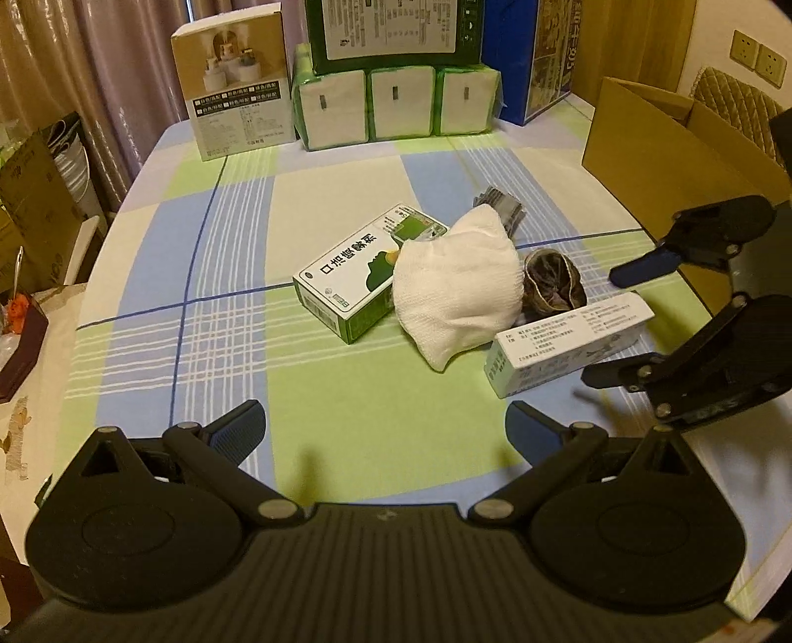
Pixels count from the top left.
Prompt: Width of the white cloth seen at [458, 287] please. Give it in centimeters.
Response: 9

Prompt: Who's closer to the camera, the green-and-white carton seen at [345, 287] or the cardboard box seen at [232, 70]?
Response: green-and-white carton

Prompt: Quick check: how far is the white cloth seen at [458, 287] from the cardboard box seen at [232, 70] (centimeters)?
Response: 37

